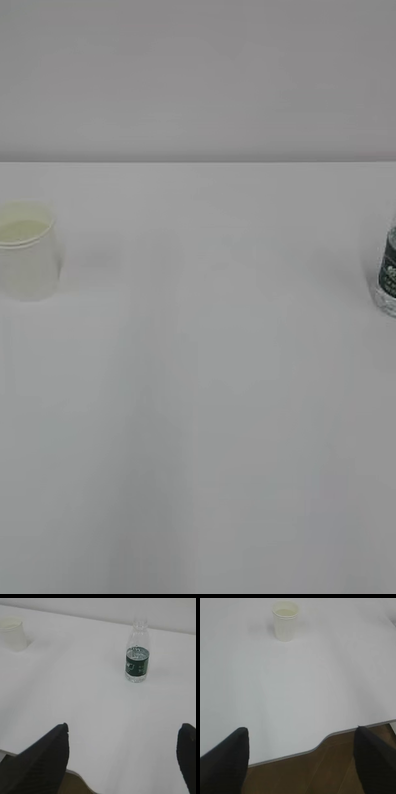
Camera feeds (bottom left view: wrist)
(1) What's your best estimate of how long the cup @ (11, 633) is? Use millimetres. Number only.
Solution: 116
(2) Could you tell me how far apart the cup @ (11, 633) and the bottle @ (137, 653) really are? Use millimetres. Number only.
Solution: 383
